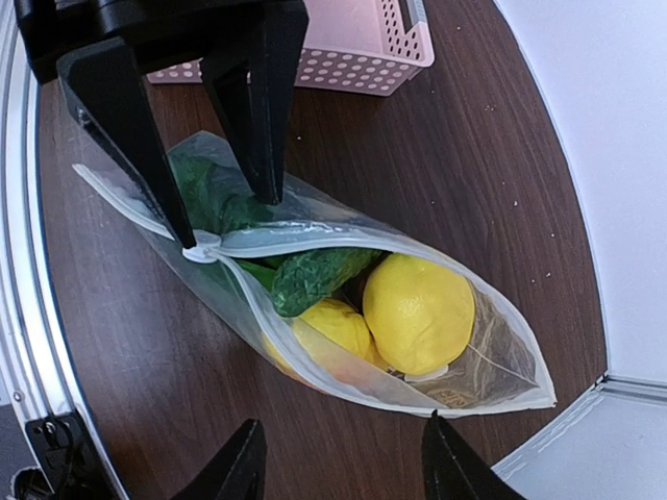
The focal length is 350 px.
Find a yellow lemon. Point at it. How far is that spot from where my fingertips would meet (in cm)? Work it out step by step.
Where the fingertips would meet: pixel (344, 436), depth ≈ 9.2 cm
Yellow lemon: pixel (418, 302), depth ≈ 18.3 cm
Forward = object depth − fingertip depth = 18.3 − 9.2 = 9.1 cm
Right of the fingertips ≈ 4.1 cm
Down from the fingertips ≈ -2.5 cm
Straight-line distance = √(forward² + right² + down²) = √(9.1² + 4.1² + (-2.5)²) = 10.3 cm
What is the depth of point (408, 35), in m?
0.334
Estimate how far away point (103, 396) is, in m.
0.259
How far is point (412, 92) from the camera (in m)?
0.397
